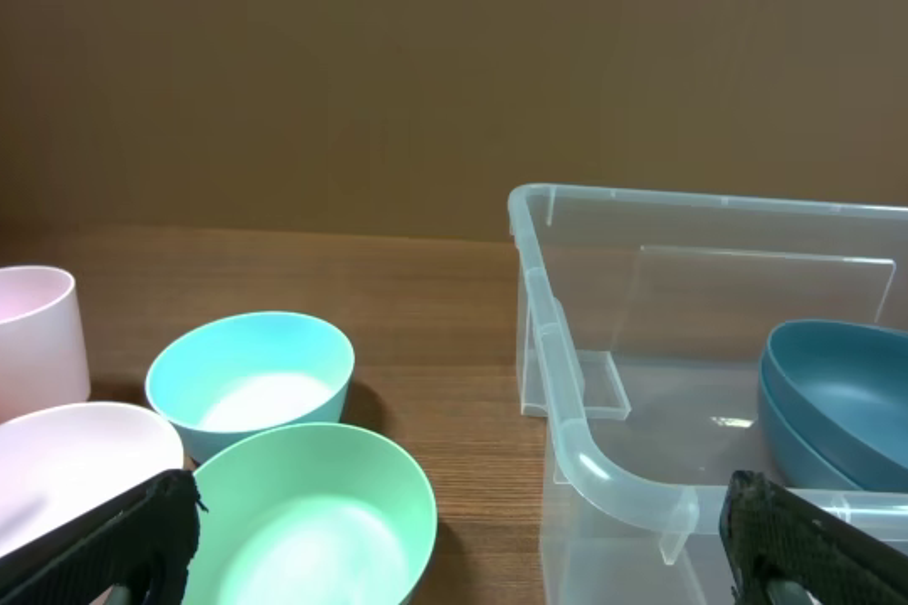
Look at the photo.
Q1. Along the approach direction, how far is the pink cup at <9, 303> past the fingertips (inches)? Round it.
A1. 9 inches

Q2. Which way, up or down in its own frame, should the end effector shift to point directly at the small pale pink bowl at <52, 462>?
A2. down

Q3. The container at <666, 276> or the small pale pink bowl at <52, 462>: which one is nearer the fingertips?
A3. the small pale pink bowl

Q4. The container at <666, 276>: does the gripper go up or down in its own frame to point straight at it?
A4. down

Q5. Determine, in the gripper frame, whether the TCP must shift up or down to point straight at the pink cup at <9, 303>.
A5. down

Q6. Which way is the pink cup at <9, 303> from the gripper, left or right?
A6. left

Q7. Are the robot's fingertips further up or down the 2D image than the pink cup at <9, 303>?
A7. down

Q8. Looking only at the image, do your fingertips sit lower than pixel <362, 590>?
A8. no

